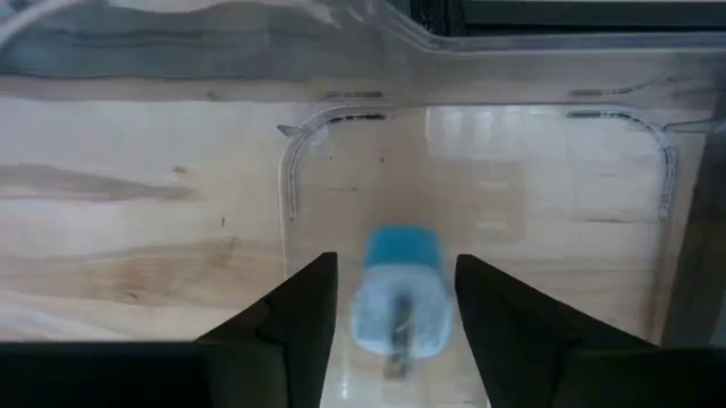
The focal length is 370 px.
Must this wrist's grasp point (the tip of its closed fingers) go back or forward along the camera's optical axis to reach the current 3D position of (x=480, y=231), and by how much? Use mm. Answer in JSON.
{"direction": "forward", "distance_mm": 30}

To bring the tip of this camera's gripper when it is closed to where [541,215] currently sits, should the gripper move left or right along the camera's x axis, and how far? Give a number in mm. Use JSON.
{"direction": "right", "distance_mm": 56}

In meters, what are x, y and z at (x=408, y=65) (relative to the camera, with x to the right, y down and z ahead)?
(0.015, -0.049, 0.125)

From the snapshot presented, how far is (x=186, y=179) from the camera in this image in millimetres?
141

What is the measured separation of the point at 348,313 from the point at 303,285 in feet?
0.239

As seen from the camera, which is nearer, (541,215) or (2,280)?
(541,215)

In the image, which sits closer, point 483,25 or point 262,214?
point 483,25

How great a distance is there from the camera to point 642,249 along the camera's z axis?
137 millimetres

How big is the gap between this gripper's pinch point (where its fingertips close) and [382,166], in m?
0.042

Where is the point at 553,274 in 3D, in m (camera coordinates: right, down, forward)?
(0.073, 0.026, 0.142)

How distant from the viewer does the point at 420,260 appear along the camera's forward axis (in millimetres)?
106

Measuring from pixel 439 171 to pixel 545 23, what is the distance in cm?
5.9

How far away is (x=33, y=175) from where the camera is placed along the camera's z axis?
0.474 ft

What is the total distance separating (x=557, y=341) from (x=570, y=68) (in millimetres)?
101

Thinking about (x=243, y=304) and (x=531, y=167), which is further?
(x=243, y=304)

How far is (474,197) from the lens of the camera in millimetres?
136

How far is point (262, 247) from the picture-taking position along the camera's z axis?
146mm

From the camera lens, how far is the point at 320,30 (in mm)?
123

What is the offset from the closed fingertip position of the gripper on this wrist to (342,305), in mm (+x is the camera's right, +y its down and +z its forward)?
(-20, 21, 40)

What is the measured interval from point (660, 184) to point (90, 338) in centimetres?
24.0

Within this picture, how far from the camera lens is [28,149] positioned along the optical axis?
142mm

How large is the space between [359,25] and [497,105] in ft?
0.179

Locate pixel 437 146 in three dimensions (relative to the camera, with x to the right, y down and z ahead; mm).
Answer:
(26, -22, 132)

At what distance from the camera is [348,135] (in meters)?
0.133
